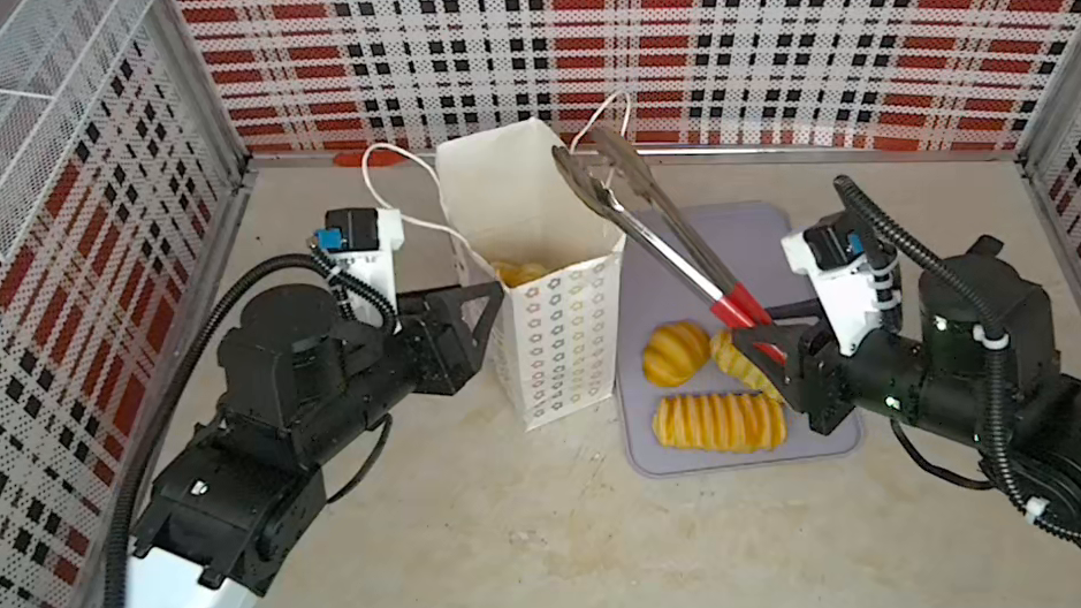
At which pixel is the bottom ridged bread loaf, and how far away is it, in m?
(690, 423), 0.919 m
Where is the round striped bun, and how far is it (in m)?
(675, 350), 0.980 m
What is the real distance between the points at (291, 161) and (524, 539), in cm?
70.2
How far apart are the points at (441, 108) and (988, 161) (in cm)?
81.0
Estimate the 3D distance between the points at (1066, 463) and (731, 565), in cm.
47.0
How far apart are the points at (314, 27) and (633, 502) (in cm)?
72.5
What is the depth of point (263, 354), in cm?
47.9
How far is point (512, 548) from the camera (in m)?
0.88
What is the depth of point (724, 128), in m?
1.27
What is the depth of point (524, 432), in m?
0.95
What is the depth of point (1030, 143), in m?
1.23
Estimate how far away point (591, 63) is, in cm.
116.7
